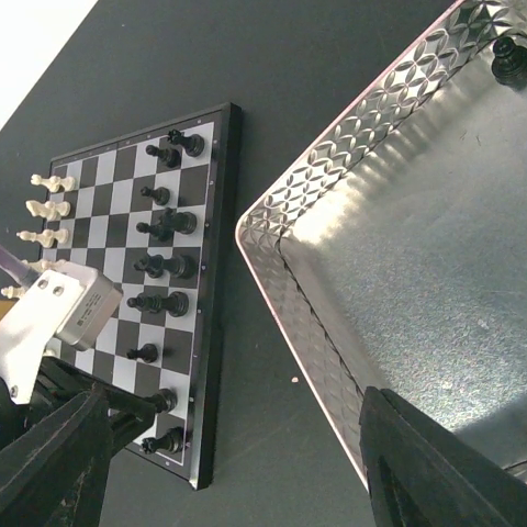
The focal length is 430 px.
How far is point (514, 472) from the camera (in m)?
0.182
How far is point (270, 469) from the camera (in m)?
0.275
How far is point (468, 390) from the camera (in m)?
0.206
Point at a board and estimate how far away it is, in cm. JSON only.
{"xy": [111, 170], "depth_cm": 41.3}
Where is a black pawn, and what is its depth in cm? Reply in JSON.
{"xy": [511, 66], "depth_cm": 20.2}
